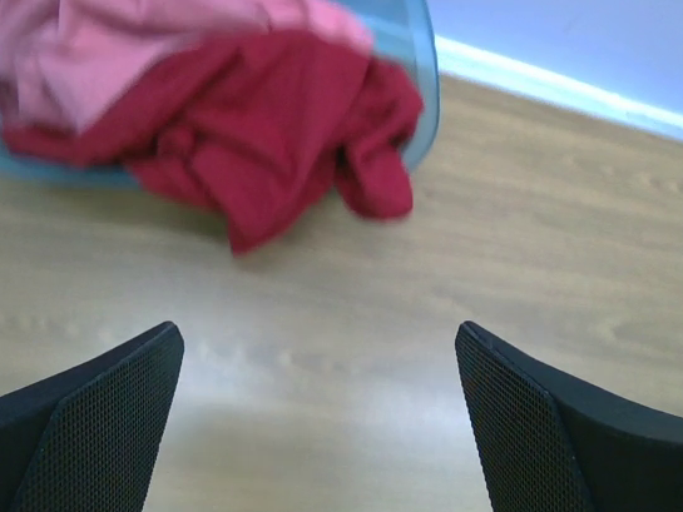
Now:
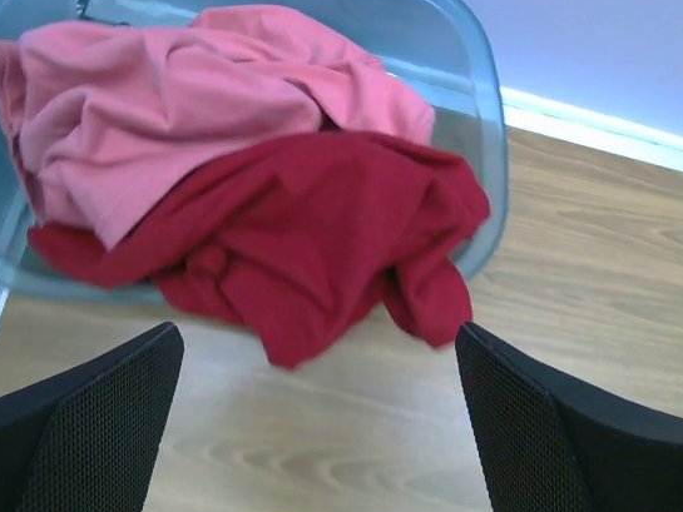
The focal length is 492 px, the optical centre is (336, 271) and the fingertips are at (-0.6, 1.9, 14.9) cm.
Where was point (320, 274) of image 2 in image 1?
[278, 145]
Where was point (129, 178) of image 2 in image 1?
[103, 66]
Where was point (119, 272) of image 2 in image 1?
[94, 151]
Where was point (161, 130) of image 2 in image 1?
[133, 20]
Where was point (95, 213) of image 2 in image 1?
[71, 99]
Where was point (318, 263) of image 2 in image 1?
[276, 136]
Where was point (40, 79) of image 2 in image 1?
out of view
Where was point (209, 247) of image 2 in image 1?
[179, 125]
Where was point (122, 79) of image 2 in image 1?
out of view
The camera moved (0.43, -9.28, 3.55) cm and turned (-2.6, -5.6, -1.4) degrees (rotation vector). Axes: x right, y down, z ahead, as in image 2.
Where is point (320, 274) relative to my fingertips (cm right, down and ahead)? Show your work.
Match in image 1: (278, 145)
Lens distortion: small
Without the rotation = (278, 145) rotated by (2.6, 5.6, 1.4) degrees = (329, 121)
Parallax in y = 121 − 274 = -153 px
Pixels from centre = 121 − 271 = -150 px
Depth = (focal length × move down − pixels from centre × move ahead) ÷ parallax = (492 × (-9.28) − (-150) × 3.55) ÷ (-153) = (-4565.76 − (-532.5)) ÷ (-153) = -4033.26 ÷ (-153) = 26.4 cm
Right of the camera = (x − centre x) × depth ÷ focal length = (320 − 336) × 26.4 ÷ 492 = -0.9 cm
Down from the camera = (y − centre y) × depth ÷ focal length = (274 − 271) × 26.4 ÷ 492 = 0.2 cm
Offset = (right, down, depth) − fingertips = (-0.9, 0.2, 26.4) − (-0.6, 1.9, 14.9) = (-0.3, -1.7, 11.5) cm
Between the fingers? no
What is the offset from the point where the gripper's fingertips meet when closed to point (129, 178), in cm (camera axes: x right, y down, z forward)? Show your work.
Match in image 1: (103, 66)
Lens distortion: small
Without the rotation = (103, 66) rotated by (2.6, 5.6, 1.4) degrees = (161, 43)
Parallax in y = 43 − 178 = -135 px
Pixels from centre = 43 − 271 = -228 px
Depth = (focal length × move down − pixels from centre × move ahead) ÷ parallax = (492 × (-9.28) − (-228) × 3.55) ÷ (-135) = (-4565.76 − (-809.4)) ÷ (-135) = -3756.36 ÷ (-135) = 27.8 cm
Right of the camera = (x − centre x) × depth ÷ focal length = (129 − 336) × 27.8 ÷ 492 = -11.7 cm
Down from the camera = (y − centre y) × depth ÷ focal length = (178 − 271) × 27.8 ÷ 492 = -5.3 cm
Offset = (right, down, depth) − fingertips = (-11.7, -5.3, 27.8) − (-0.6, 1.9, 14.9) = (-11.1, -7.2, 12.9) cm
Between the fingers? no
